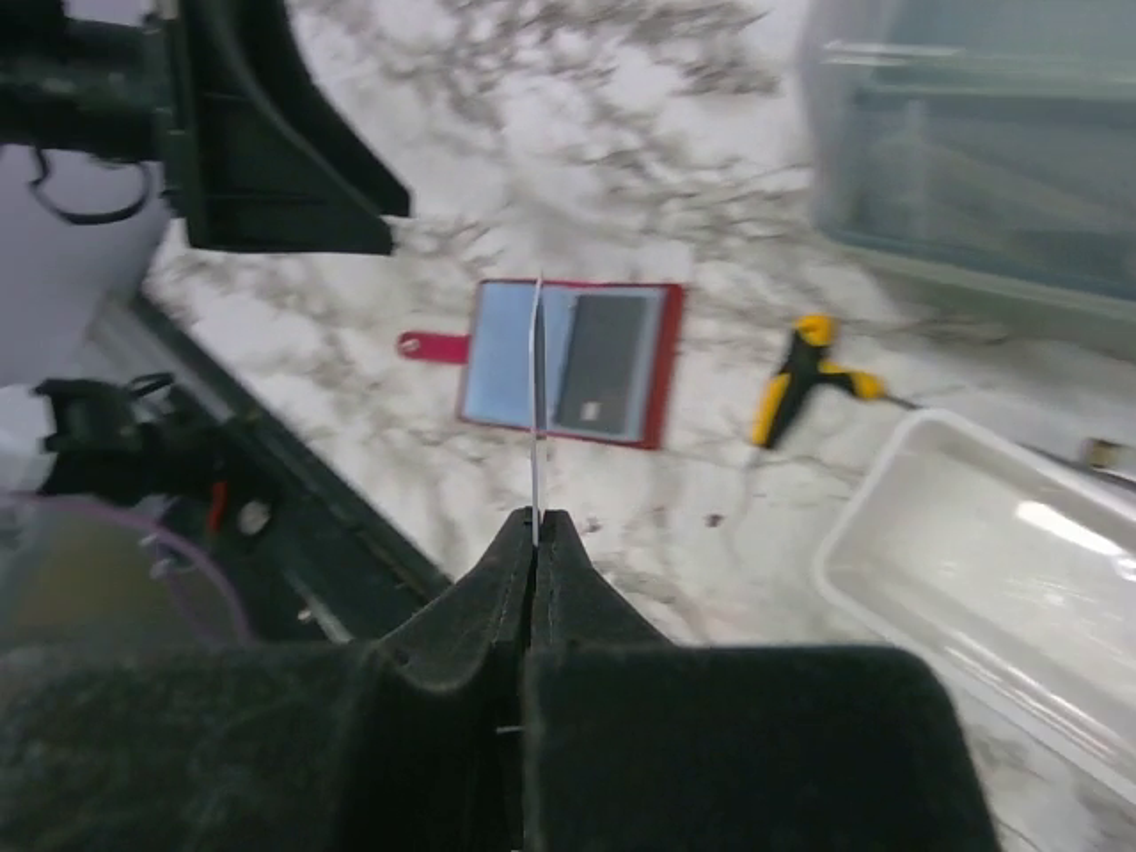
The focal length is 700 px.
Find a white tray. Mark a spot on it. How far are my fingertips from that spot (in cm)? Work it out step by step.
Where the fingertips would meet: at (546, 522), depth: about 14.9 cm
White tray: at (980, 554), depth: about 33.2 cm
Forward = object depth - fingertip depth = 33.2 - 14.9 = 18.3 cm
Right of the fingertips: about 20.2 cm
Down from the fingertips: about 4.0 cm
Total distance = sqrt(forward^2 + right^2 + down^2) = sqrt(18.3^2 + 20.2^2 + 4.0^2) = 27.5 cm
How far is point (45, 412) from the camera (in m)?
0.496
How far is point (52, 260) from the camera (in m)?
0.709
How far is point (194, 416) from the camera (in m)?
0.652
